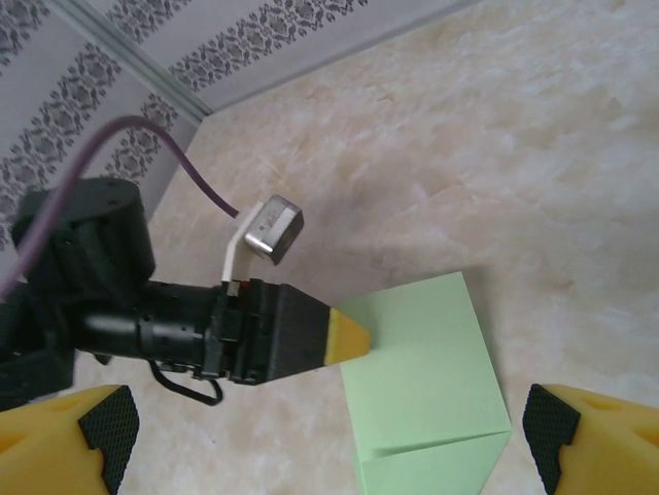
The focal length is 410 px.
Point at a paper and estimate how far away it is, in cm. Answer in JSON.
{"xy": [430, 423], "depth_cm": 26.5}
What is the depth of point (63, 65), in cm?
72.0
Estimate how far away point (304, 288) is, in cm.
41.5
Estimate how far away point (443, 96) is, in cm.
42.0
